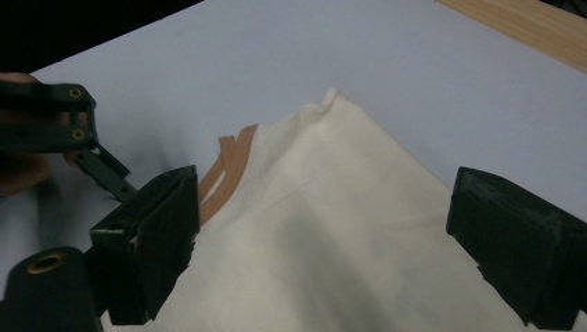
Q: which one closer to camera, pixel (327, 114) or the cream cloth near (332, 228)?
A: The cream cloth near (332, 228) is the nearer one.
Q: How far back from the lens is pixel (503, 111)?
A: The depth is 21.8 centimeters.
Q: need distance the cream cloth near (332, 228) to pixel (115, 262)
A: The distance is about 14.2 centimeters.
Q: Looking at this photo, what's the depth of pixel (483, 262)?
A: Pixel (483, 262) sits about 7.8 centimeters away.
